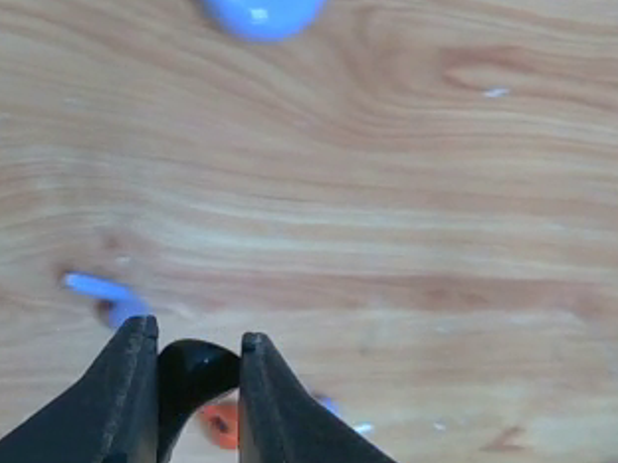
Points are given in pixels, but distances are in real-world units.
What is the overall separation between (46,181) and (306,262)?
0.336ft

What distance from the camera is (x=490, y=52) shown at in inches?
13.45

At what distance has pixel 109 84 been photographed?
0.258 meters

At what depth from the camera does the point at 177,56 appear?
271 mm

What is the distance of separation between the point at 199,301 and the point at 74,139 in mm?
72

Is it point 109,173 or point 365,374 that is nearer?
point 109,173

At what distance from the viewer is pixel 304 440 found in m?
0.089

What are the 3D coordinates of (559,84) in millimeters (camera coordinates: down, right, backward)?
(-65, 110, -362)

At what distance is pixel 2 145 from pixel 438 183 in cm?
17.5

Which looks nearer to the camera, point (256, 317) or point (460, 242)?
point (256, 317)

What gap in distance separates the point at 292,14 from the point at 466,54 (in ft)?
0.310

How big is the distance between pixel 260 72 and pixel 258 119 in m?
0.018

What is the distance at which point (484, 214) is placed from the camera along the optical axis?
34.0cm

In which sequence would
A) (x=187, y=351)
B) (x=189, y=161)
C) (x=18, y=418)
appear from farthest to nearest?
(x=189, y=161), (x=18, y=418), (x=187, y=351)

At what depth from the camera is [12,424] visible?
24.2 cm

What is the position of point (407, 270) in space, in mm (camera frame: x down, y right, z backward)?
(16, 39, -320)

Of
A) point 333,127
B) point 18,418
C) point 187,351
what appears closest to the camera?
point 187,351

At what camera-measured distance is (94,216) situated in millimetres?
255

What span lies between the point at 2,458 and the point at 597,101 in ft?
1.138

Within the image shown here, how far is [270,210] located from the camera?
0.289 metres

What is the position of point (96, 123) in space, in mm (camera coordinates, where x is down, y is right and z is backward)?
(-37, -72, -256)

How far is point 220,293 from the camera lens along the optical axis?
0.279 m

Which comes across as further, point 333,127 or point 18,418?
point 333,127
